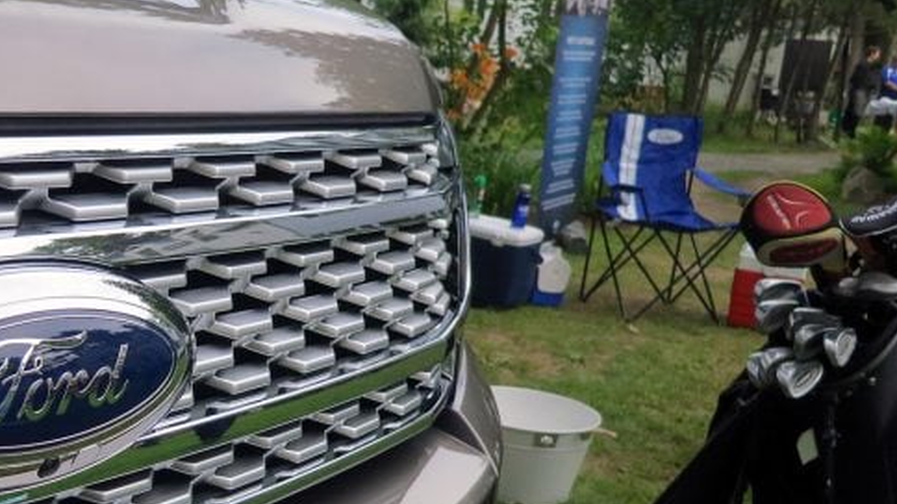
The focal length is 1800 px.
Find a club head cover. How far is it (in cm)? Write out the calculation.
Pixel: (794, 228)
Edges: (745, 202), (847, 262)
Size in pixels = √((847 − 745)² + (262 − 202)²) = 118 px
Actual size ≈ 24.7 cm
Depth = focal length × actual size ÷ size in pixels = 1800 × 24.7 ÷ 118 = 376.8 cm
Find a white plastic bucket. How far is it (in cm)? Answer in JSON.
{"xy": [542, 445], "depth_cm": 474.8}
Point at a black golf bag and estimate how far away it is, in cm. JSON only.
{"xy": [821, 469], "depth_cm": 390.1}
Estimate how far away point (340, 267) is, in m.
2.908
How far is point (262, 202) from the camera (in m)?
2.759
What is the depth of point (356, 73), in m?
2.945
